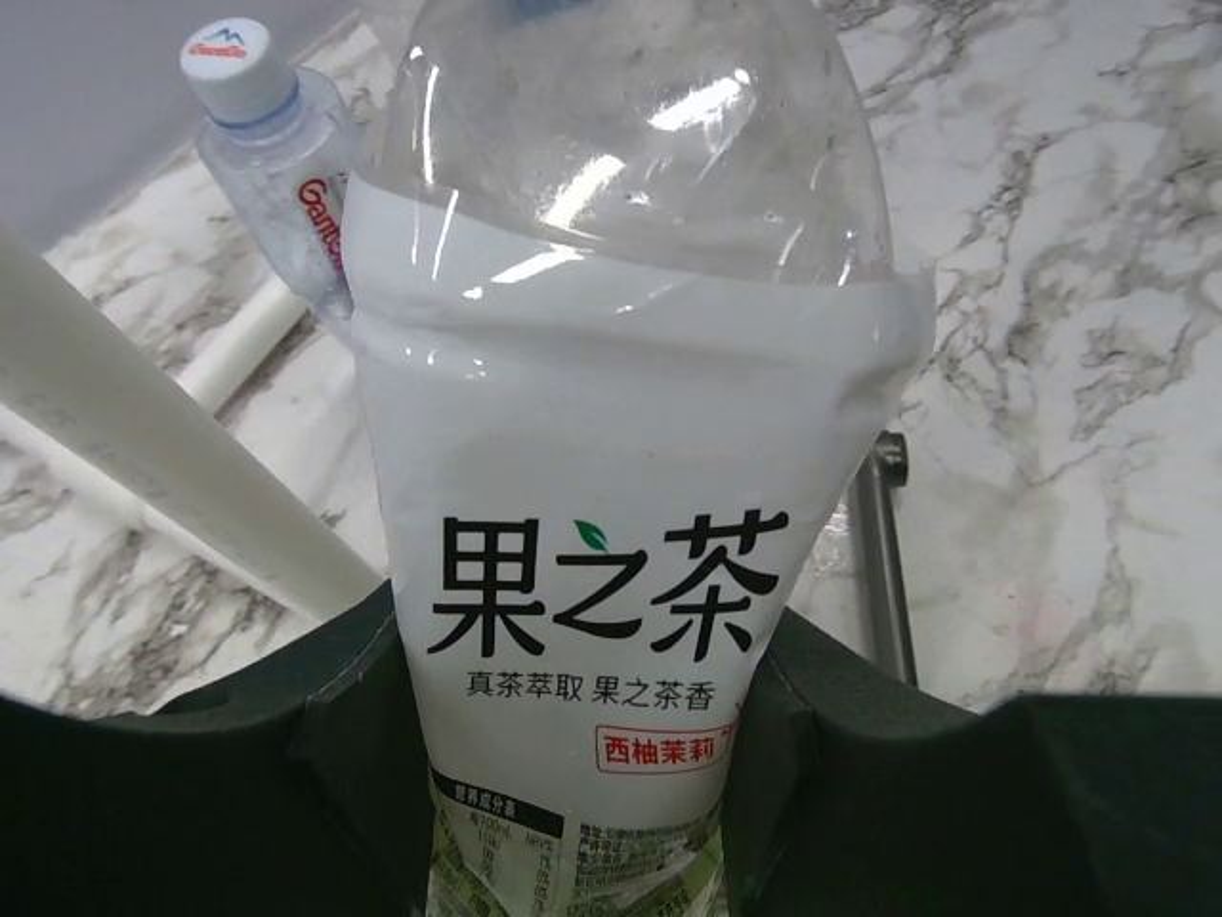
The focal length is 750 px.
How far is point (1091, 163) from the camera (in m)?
0.406
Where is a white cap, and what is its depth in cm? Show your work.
Position in the image: (239, 71)
Opposite edges: (197, 96), (274, 47)
Size in pixels = sqrt((274 - 197)^2 + (96 - 47)^2) = 91 px
Physical size ≈ 3.0 cm
Distance = focal length * physical size / size in pixels = 750 * 3.0 / 91 = 24.7 cm
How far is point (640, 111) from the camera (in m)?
0.080
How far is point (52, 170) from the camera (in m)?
0.497
